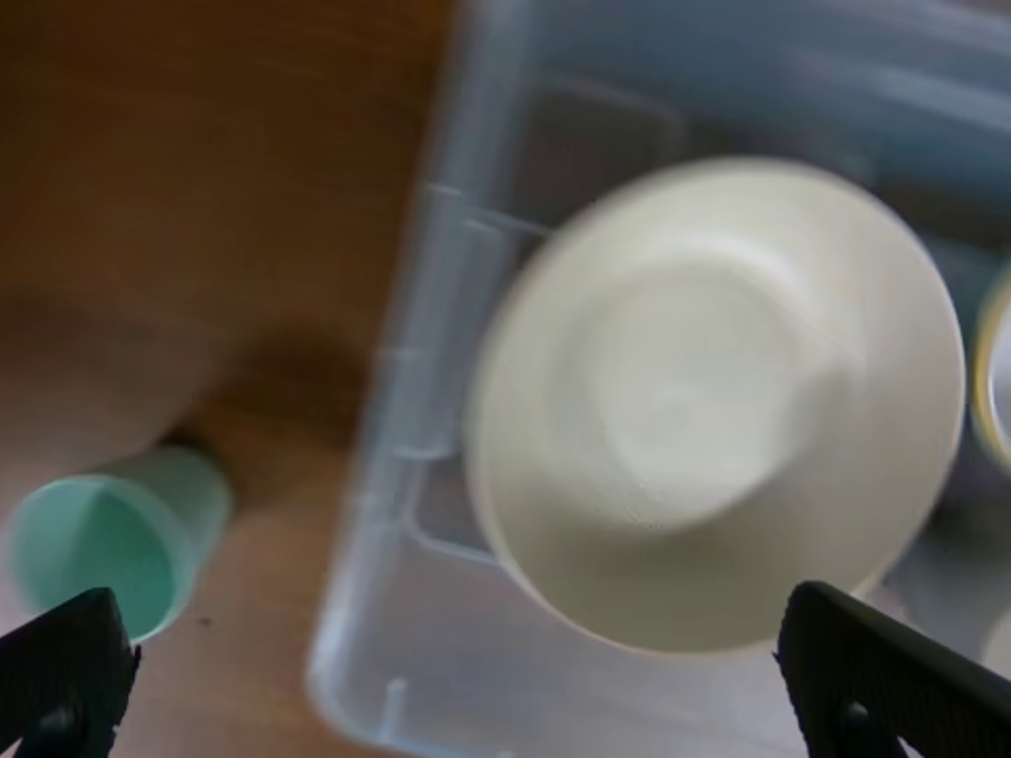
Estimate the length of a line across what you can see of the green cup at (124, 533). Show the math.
True size ≈ 8.0 cm
Opposite edges: (22, 502), (207, 558)
Apparent size = √((207 - 22)² + (558 - 502)²) = 193 px
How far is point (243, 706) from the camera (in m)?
0.391
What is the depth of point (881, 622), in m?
0.079
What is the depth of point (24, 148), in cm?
33.8
